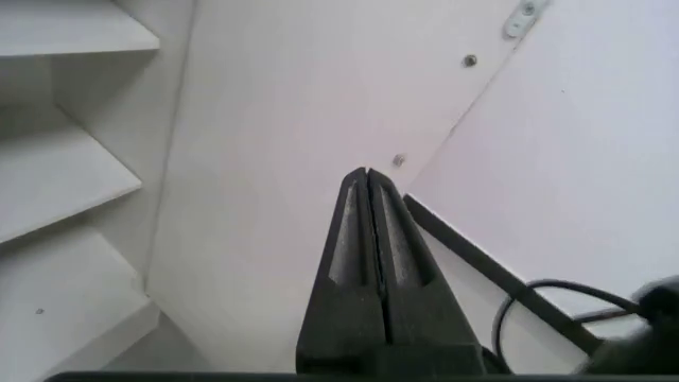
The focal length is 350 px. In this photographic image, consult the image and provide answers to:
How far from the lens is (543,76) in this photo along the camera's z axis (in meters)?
0.39

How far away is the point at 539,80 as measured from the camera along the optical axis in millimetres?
396

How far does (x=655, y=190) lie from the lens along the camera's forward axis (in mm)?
380

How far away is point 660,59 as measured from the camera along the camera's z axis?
0.34 meters
